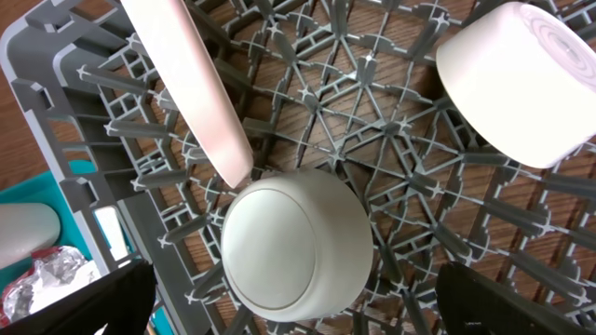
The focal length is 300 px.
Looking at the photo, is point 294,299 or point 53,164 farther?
point 53,164

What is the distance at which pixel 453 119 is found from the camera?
0.280 metres

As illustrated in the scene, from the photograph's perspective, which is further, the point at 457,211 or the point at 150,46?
the point at 457,211

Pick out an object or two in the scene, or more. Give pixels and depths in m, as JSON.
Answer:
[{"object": "bowl", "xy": [296, 244], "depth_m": 0.192}, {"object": "rack", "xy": [85, 103], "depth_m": 0.309}]

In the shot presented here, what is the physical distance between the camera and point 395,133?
283 mm

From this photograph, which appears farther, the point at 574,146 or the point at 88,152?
the point at 88,152

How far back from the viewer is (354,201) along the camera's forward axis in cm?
21.6

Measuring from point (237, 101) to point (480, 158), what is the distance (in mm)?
228

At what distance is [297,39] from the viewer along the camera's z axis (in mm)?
297

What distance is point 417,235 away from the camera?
28.6cm

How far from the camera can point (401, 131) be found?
28.1cm

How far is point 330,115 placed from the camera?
0.303 meters

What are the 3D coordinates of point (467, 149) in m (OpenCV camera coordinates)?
(0.156, -0.015, 0.271)

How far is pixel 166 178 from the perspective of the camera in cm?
27.7

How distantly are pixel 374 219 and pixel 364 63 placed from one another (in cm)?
14.9

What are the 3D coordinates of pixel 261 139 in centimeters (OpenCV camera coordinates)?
(-3.4, -2.7, 30.3)

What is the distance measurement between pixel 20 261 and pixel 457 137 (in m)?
0.492

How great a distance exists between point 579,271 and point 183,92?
13.29 inches
